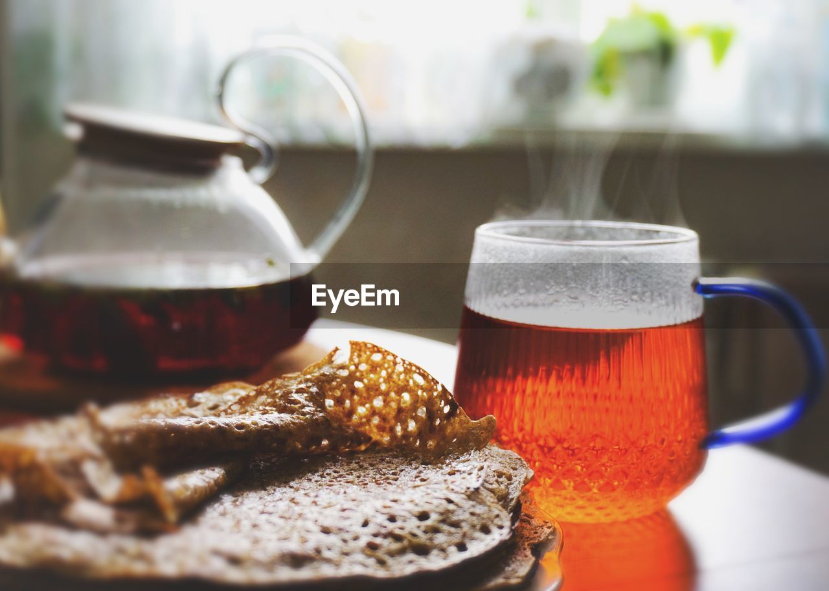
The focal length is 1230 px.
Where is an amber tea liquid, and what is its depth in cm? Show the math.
Location: (591, 410)
Edges: (459, 358), (703, 452)
Size in pixels = √((703 - 459)² + (452 - 358)²) = 261 px
Real size ≈ 9.9 cm
Depth = focal length × real size / size in pixels = 1230 × 9.9 / 261 = 46.7 cm
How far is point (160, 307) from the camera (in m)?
0.527
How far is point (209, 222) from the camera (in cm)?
59.3
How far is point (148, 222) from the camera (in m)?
0.567
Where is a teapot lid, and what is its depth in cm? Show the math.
Location: (148, 138)
Edges: (65, 118), (243, 144)
Size in pixels = √((243 - 65)² + (144 - 118)²) = 180 px
Real size ≈ 7.8 cm
Depth = focal length × real size / size in pixels = 1230 × 7.8 / 180 = 53.3 cm
